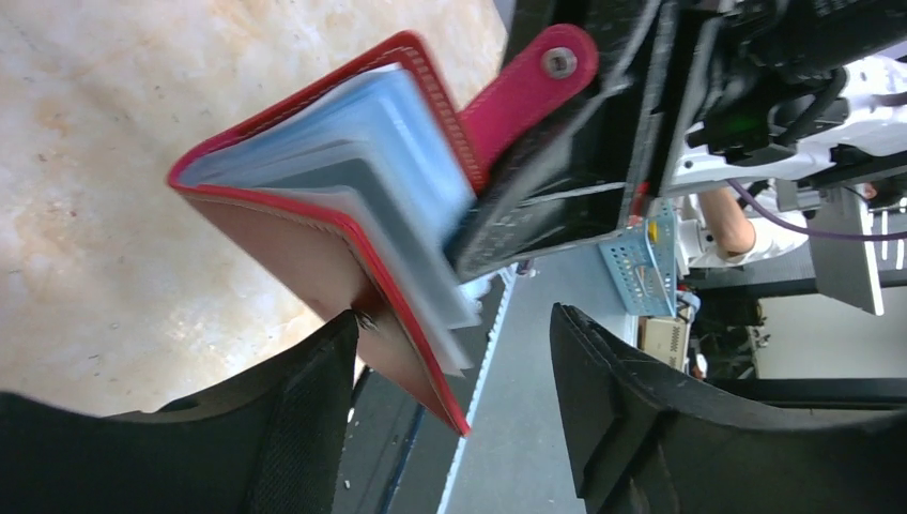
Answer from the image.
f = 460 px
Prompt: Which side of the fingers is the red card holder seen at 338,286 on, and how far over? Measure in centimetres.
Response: 3.6 centimetres to the left.

